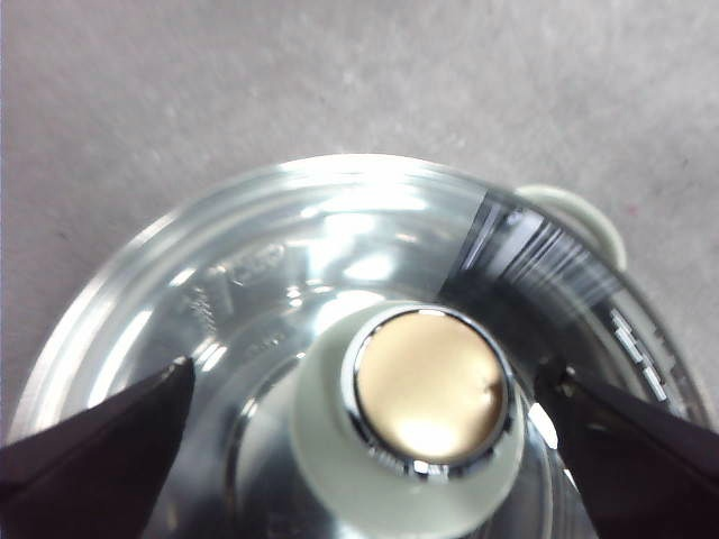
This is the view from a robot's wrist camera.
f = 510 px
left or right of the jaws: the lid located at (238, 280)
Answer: left
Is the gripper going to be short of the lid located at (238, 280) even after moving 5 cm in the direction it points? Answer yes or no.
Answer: yes
